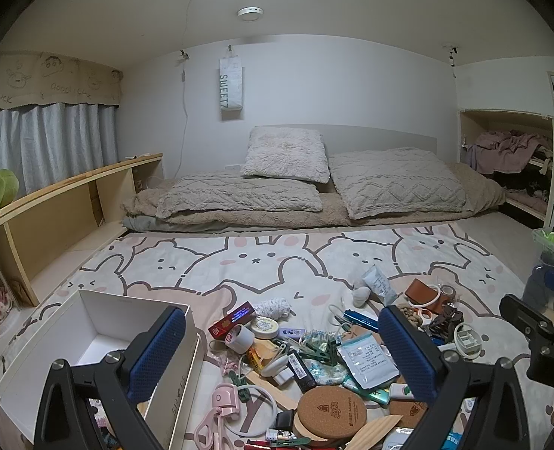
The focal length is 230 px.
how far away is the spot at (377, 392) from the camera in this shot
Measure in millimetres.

approx. 241 millimetres

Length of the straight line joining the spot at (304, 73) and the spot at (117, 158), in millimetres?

approx. 1228 millimetres

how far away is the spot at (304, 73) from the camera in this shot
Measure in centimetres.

approx. 105.6 centimetres

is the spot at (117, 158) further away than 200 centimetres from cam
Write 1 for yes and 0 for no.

0

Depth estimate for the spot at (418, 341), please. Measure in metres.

approx. 0.070 metres

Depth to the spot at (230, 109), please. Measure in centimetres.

approx. 105.8 centimetres

